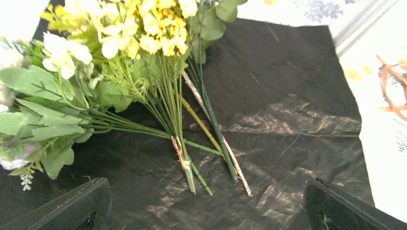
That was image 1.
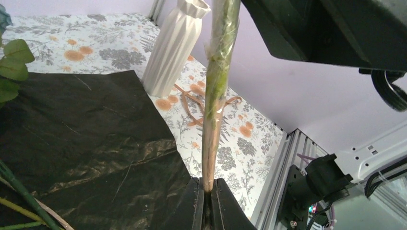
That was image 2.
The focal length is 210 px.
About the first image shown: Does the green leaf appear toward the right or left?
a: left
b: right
a
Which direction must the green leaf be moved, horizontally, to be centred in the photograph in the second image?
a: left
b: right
b
